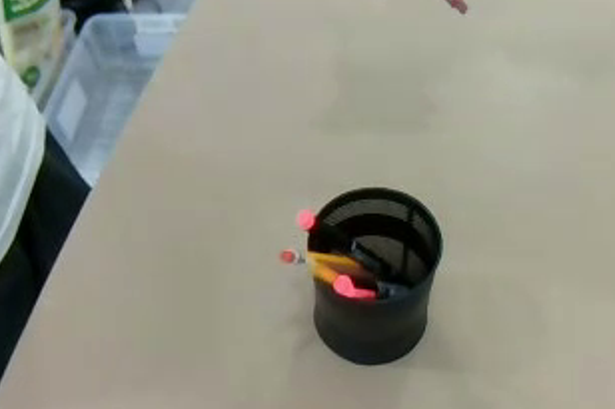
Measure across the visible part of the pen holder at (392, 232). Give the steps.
Actual span ~ 12.1 cm
Edge pixels: (375, 188), (375, 364)
Span in the image = 364 - 188 = 176 px
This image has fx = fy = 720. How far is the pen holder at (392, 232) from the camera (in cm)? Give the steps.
Depth = focal length * actual span / span in the image = 720 * 12.1 / 176 = 49.5 cm
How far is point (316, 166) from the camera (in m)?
0.59
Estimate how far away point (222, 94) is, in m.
0.63
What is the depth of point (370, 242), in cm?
49.9
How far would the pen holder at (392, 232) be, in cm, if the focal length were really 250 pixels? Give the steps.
Depth = focal length * actual span / span in the image = 250 * 12.1 / 176 = 17.2 cm
